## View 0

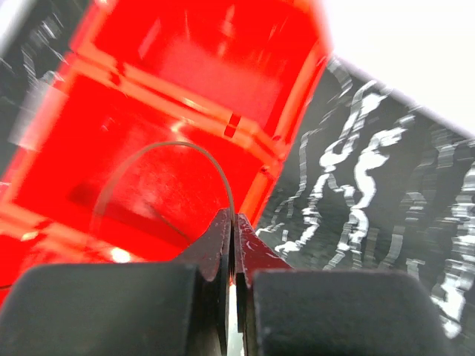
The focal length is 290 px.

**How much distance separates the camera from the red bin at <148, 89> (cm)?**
around 20.6 centimetres

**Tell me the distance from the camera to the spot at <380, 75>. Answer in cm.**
around 29.6 centimetres

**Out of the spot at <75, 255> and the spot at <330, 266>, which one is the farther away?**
the spot at <330, 266>

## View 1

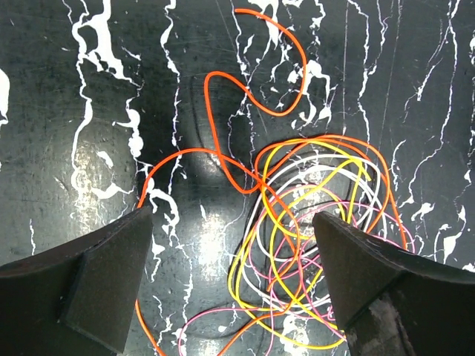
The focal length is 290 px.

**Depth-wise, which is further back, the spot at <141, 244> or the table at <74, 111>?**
the table at <74, 111>

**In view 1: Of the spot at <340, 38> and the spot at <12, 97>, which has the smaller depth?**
the spot at <12, 97>

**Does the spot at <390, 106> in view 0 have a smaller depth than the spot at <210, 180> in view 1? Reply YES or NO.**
NO

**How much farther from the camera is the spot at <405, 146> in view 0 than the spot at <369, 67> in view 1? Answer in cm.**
11.2 centimetres

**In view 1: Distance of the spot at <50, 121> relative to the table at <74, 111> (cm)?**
around 1.4 centimetres

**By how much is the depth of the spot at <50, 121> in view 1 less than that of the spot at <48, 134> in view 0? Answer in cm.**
3.5 centimetres

